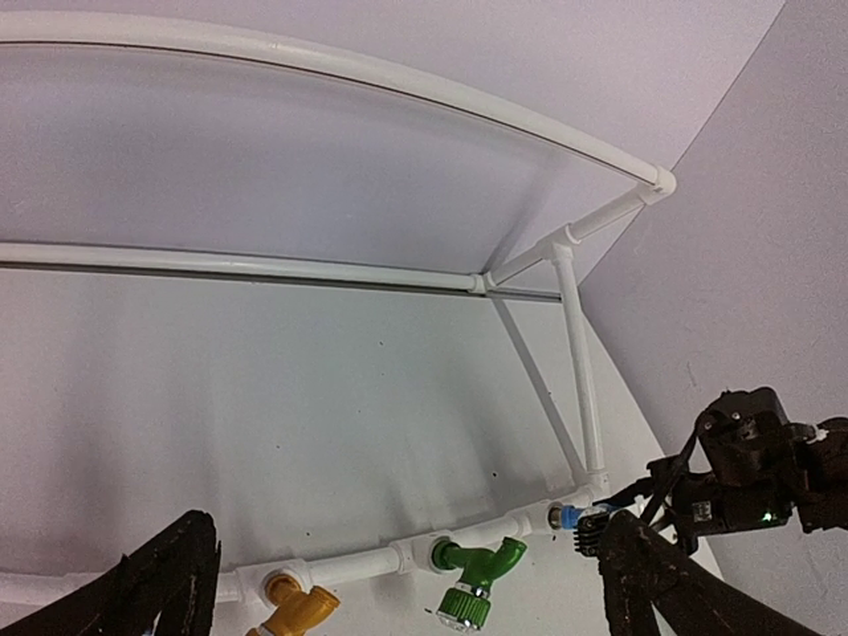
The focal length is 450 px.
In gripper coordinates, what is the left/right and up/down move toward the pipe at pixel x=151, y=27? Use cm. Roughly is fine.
left by 16 cm, up by 15 cm

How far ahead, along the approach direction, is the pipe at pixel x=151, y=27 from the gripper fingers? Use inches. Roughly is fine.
8 in

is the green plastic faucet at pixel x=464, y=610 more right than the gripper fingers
yes

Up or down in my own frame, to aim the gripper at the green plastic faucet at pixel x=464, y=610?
down

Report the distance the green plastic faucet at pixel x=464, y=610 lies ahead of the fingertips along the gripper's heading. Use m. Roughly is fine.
0.10 m

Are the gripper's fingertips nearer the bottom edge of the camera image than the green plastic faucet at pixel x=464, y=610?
no

